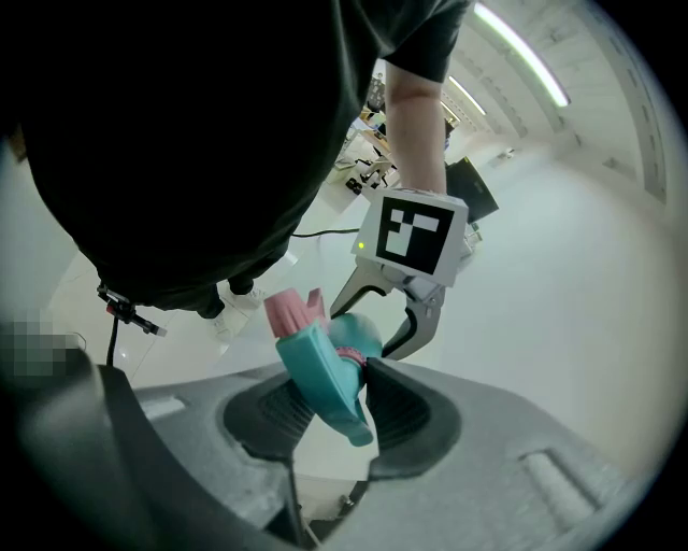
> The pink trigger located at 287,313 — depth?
It's about 2.5 inches away.
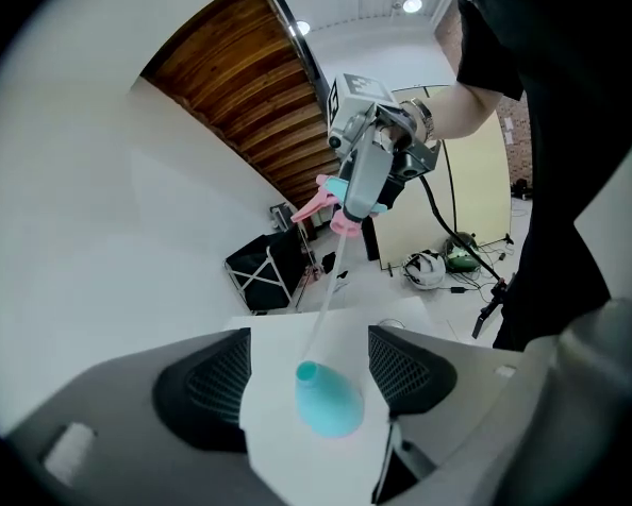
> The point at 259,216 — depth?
It's about 78.2 inches away.
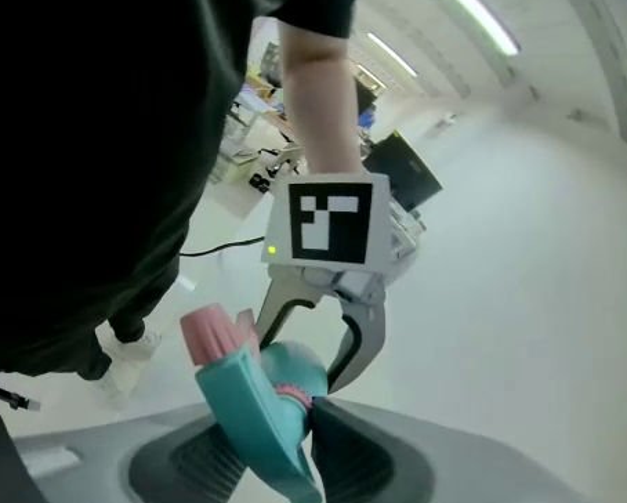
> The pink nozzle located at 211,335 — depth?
It's about 2.1 inches away.
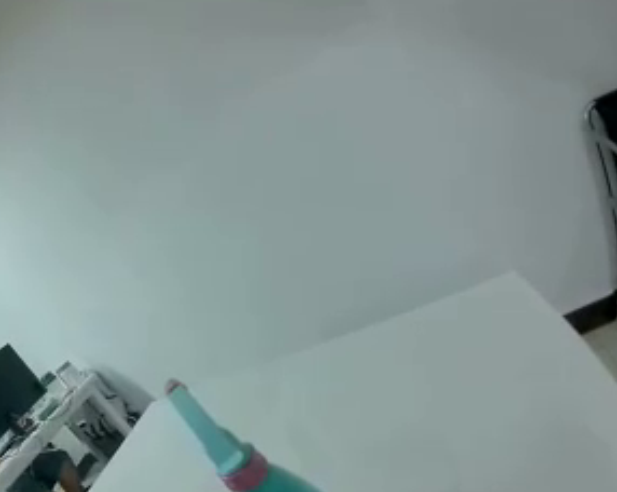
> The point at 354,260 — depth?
It's about 48.5 inches away.
